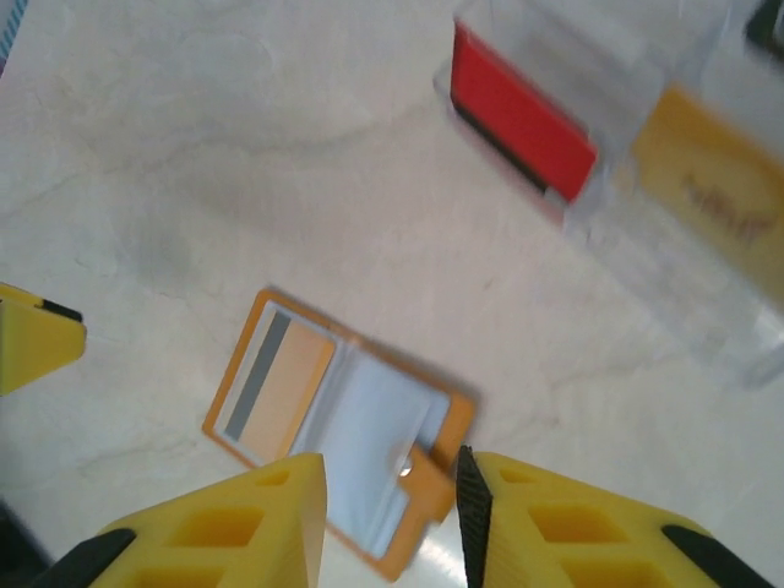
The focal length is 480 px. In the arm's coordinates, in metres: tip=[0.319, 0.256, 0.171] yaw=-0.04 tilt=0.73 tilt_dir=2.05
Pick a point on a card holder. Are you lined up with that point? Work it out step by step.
Card holder: pixel (306, 386)
Spot straight below the gripper: (527, 411)
Error right in the image ≈ -0.124 m
Error up in the image ≈ 0.013 m
Image right, in the arm's axes = (cos(yaw), sin(yaw)) = (cos(-0.04), sin(-0.04)) = (0.999, -0.040)
Image up, in the arm's axes = (-sin(yaw), cos(yaw)) = (0.040, 0.999)
Move = error right × image right + error up × image up = -0.124 × (0.999, -0.040) + 0.013 × (0.040, 0.999) = (-0.123, 0.018) m
Target = tip + move = (0.319, 0.256) + (-0.123, 0.018) = (0.196, 0.274) m
Length of the move = √((-0.123)² + 0.018²) = 0.124 m
Lined up (within 0.02 m)? 0.124 ≥ 0.02, so no
